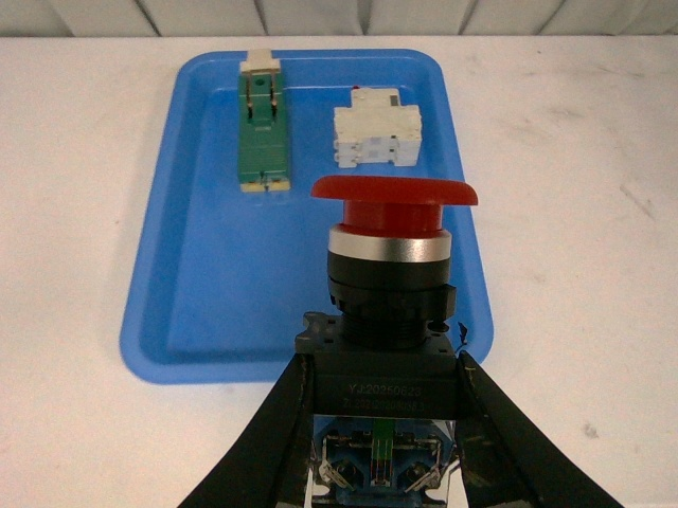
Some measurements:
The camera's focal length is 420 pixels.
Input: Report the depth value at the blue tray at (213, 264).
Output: about 35.1 cm
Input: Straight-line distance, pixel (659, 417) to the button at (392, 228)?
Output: about 32.4 cm
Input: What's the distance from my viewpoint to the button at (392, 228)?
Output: about 9.1 cm
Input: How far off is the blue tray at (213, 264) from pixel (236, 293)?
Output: about 3.5 cm
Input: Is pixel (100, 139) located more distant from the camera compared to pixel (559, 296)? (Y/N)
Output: Y
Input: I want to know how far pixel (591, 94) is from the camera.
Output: about 44.7 cm
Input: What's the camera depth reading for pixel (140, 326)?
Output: about 29.4 cm
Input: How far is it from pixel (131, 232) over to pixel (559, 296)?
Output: about 36.4 cm
